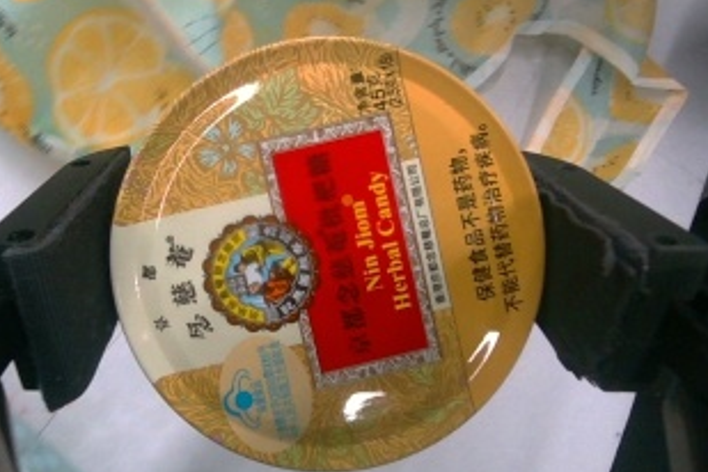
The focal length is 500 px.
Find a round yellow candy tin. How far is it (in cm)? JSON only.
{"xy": [328, 230], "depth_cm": 7.0}
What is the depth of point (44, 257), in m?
0.06
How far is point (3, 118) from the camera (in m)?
0.21
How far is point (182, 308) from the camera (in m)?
0.07
